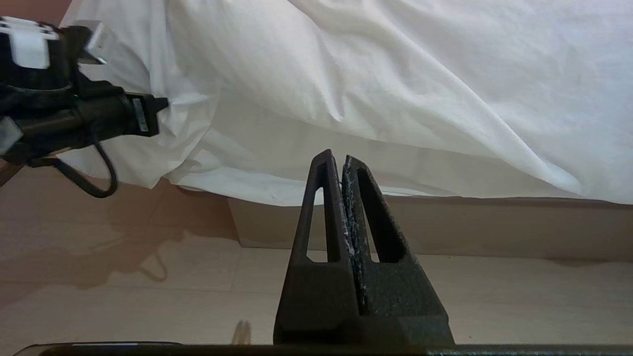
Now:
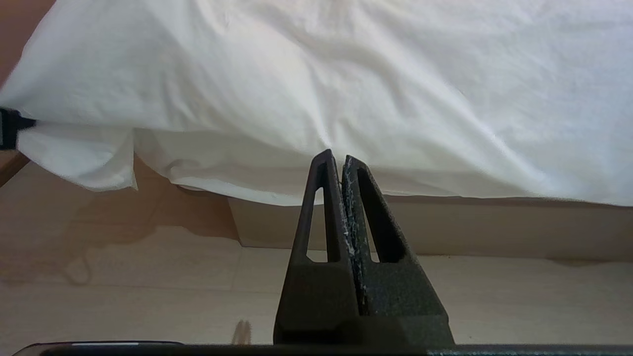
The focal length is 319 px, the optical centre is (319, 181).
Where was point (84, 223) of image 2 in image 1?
[84, 224]
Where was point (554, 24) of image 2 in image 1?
[556, 17]
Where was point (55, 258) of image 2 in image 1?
[54, 259]
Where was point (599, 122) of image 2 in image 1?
[603, 116]
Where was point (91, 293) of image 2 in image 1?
[90, 294]
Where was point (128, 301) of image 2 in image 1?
[127, 302]
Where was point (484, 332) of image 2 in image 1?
[488, 332]
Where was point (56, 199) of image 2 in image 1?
[55, 200]
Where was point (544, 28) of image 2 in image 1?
[546, 21]
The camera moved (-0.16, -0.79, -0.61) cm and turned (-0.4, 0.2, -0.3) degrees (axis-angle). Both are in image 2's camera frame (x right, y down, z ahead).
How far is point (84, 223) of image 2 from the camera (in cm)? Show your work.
In image 1: (84, 224)
Lens distortion: small
Corrected for the turn = (84, 224) rotated by (0.4, -0.2, 0.3) degrees = (82, 221)
Parallax in x = 82 - 84 = -2 px, too small to triangulate
Estimated depth ≈ 93.8 cm
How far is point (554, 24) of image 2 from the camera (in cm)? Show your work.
In image 1: (556, 17)
Lens distortion: small
Corrected for the turn = (556, 17) rotated by (0.4, -0.2, 0.3) degrees = (556, 16)
Parallax in y = 16 - 24 = -8 px, too small to triangulate
Estimated depth ≈ 39.9 cm
